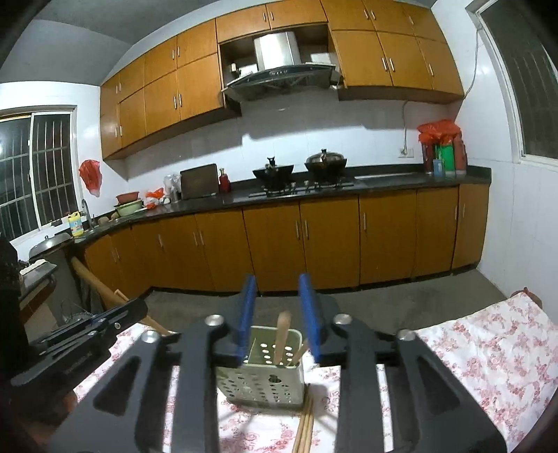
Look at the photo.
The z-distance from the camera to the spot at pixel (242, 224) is 1.5 m.
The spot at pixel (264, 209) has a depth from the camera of 1.4 m.
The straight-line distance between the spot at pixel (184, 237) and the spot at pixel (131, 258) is 0.6 m.
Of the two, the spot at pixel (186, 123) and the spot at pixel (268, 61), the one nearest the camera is the spot at pixel (268, 61).
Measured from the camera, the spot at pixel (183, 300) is 1.7 m away.
